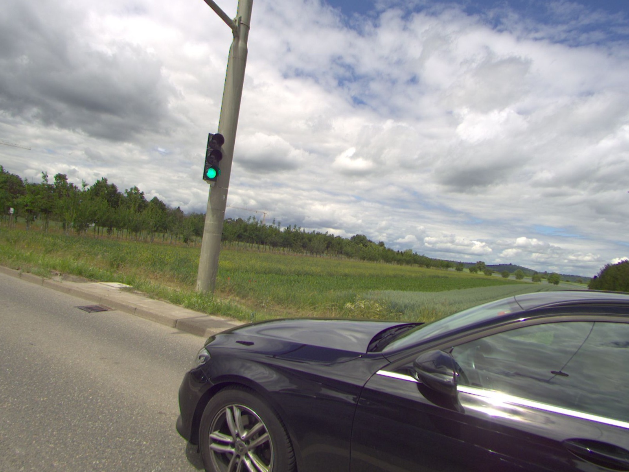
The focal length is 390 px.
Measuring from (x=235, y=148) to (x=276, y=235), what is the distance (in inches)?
2659

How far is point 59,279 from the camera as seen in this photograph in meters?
8.15

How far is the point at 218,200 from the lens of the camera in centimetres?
738

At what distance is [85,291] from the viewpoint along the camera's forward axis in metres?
7.23

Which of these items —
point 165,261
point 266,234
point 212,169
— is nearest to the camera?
point 212,169

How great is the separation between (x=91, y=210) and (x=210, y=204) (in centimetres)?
4004

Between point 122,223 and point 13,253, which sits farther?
point 122,223

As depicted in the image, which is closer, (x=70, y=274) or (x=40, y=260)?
(x=70, y=274)

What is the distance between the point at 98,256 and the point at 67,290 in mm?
14586

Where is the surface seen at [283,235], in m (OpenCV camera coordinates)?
(-6.00, -0.06, 72.62)

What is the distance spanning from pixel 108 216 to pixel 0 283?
38962 mm

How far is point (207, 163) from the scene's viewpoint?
279 inches

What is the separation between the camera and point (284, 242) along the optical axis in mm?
73737

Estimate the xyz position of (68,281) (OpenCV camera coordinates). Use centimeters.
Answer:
(-532, 93, 813)

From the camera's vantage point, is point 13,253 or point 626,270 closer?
point 13,253

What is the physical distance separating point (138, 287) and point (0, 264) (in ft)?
12.7

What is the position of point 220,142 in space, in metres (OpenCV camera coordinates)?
(-1.79, -1.69, 7.29)

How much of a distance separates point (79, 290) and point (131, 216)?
1530 inches

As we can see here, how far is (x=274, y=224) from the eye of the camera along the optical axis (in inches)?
2977

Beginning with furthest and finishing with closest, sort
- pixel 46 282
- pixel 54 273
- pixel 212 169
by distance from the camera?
pixel 54 273 → pixel 46 282 → pixel 212 169

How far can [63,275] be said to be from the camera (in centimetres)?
844

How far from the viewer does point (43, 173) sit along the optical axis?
38714mm

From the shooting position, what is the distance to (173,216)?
59272 millimetres
